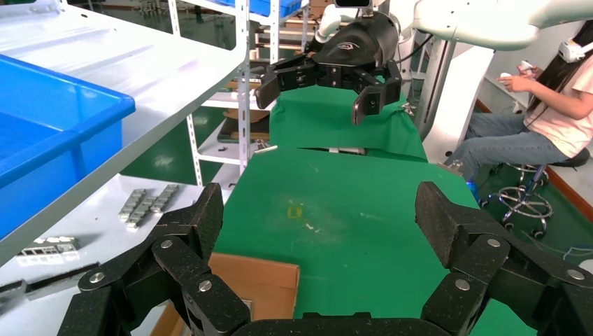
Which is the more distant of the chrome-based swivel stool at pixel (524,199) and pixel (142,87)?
The chrome-based swivel stool at pixel (524,199)
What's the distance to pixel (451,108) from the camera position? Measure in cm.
About 181.2 centimetres
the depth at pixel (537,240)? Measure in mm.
About 1944 millimetres
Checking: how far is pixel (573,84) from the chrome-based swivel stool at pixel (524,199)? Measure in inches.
About 35.5 inches
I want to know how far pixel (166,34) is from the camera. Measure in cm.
About 68.6 centimetres
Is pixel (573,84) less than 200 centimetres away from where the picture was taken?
Yep
